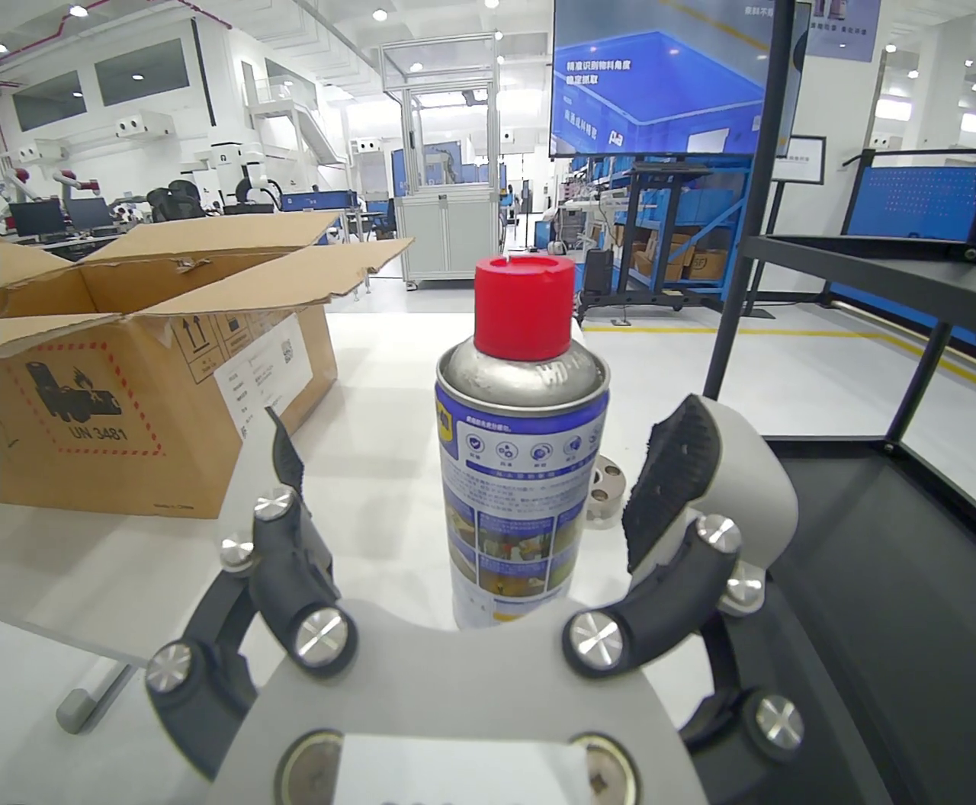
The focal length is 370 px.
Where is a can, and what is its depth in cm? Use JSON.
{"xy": [522, 448], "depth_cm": 11.5}
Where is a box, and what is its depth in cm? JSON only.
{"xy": [153, 382], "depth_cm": 21.5}
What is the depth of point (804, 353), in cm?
202.6
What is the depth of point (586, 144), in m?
2.12
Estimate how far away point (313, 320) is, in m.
0.40
